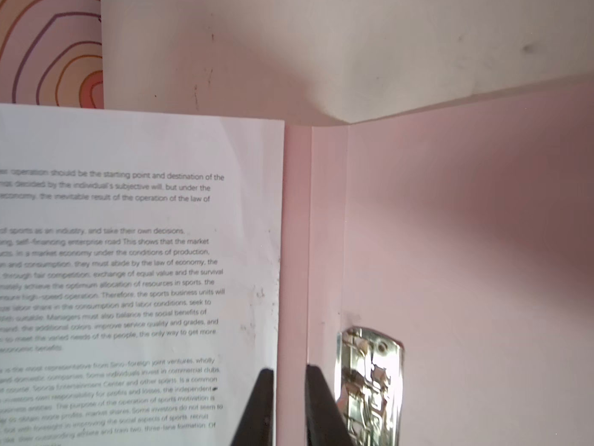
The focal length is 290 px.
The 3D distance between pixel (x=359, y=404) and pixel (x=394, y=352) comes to 4.0 cm.
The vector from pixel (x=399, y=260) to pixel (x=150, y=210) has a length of 13.3 cm.
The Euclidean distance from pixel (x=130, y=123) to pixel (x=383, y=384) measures 18.3 cm.
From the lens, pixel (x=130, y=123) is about 14.3 cm away.
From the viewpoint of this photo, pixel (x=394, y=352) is 14.9 cm away.
